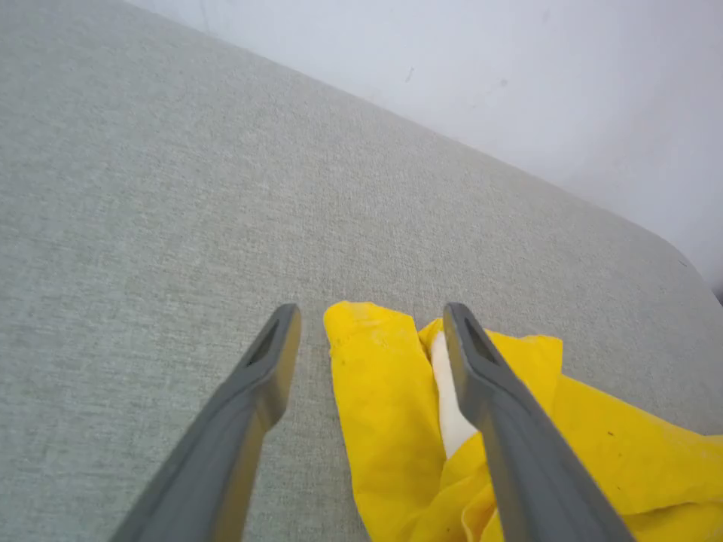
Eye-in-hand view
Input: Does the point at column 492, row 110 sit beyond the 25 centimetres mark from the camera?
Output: yes
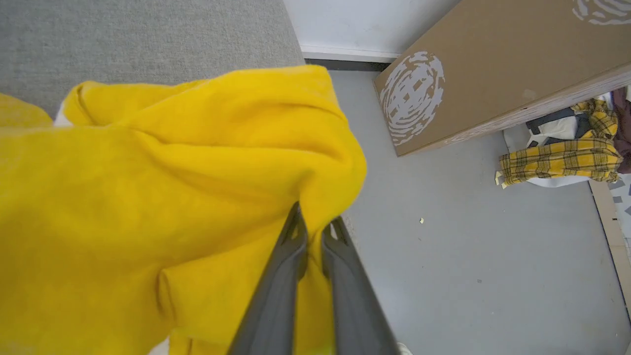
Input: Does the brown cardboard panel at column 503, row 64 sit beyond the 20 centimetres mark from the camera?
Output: yes
